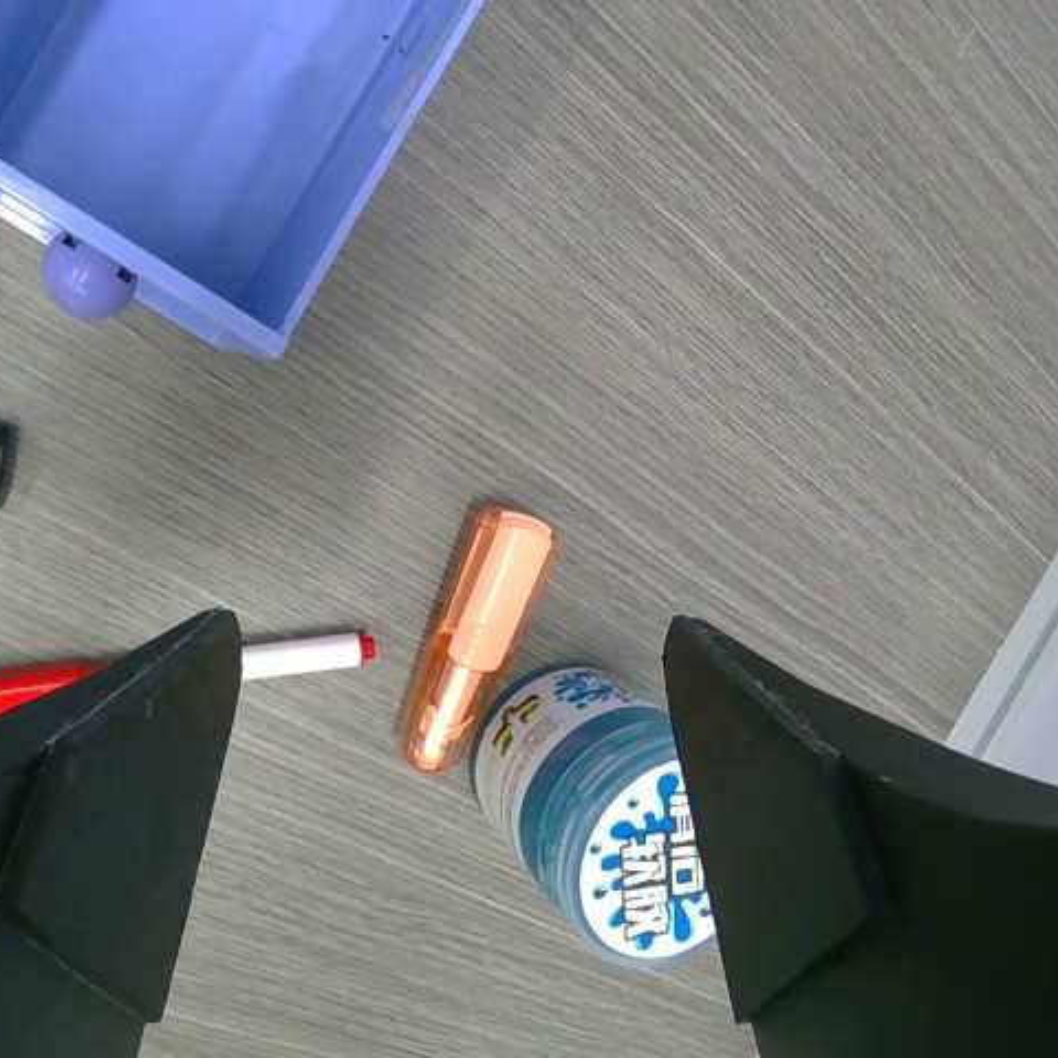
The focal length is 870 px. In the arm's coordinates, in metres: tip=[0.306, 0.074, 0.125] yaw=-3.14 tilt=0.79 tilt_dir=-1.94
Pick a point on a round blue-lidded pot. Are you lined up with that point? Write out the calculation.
Round blue-lidded pot: at (622, 821)
Going straight down, the gripper lands at: (322, 535)
Error right in the image ≈ 0.064 m
Error up in the image ≈ -0.067 m
Image right, in the arm's axes = (cos(yaw), sin(yaw)) = (cos(-3.14), sin(-3.14)) = (-1.000, -0.002)
Image up, in the arm's axes = (-sin(yaw), cos(yaw)) = (0.002, -1.000)
Move = error right × image right + error up × image up = 0.064 × (-1.000, -0.002) + (-0.067) × (0.002, -1.000) = (-0.064, 0.067) m
New position = tip + move = (0.306, 0.074) + (-0.064, 0.067) = (0.242, 0.141) m
Distance to move = √((-0.064)² + 0.067²) = 0.093 m
Lined up (within 0.02 m)? 0.093 ≥ 0.02, so no
